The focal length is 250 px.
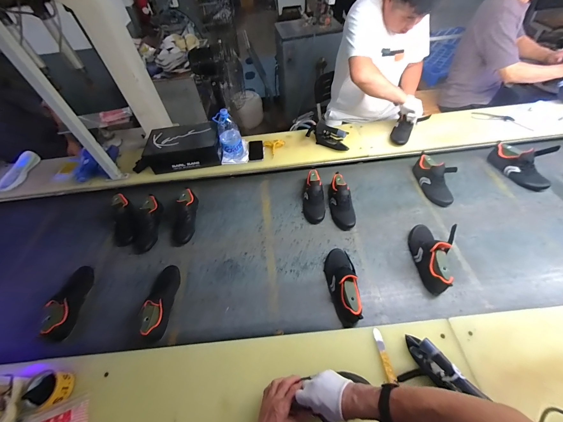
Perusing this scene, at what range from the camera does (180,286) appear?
0.929 metres

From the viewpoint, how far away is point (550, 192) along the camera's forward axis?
1069 mm

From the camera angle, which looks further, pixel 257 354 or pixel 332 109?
pixel 332 109

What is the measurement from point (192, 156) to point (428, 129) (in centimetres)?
121.1

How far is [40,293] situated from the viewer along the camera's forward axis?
1108 millimetres

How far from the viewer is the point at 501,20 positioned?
1183 mm

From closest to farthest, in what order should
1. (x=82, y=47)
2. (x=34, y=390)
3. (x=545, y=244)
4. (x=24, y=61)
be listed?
(x=34, y=390), (x=24, y=61), (x=545, y=244), (x=82, y=47)

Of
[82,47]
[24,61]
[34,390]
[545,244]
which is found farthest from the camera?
[82,47]

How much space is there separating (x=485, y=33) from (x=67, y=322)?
2.178 m

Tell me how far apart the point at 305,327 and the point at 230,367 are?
264 mm

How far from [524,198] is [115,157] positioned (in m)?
1.941

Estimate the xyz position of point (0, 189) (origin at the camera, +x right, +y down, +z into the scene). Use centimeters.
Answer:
(-135.3, -10.5, 120.7)

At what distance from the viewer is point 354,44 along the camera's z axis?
1137 millimetres

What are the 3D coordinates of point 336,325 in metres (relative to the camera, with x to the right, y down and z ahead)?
(0.184, 0.386, 0.845)

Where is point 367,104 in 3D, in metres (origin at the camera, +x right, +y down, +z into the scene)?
(0.466, -0.579, 1.367)

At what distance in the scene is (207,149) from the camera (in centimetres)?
121.2

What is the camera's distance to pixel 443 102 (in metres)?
1.567

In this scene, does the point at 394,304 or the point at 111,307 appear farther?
the point at 111,307

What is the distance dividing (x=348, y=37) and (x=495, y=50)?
78.7 cm

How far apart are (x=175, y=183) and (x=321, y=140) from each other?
0.753 meters

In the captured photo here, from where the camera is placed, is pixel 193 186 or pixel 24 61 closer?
pixel 24 61

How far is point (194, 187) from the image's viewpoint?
1212 millimetres

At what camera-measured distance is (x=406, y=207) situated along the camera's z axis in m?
1.082
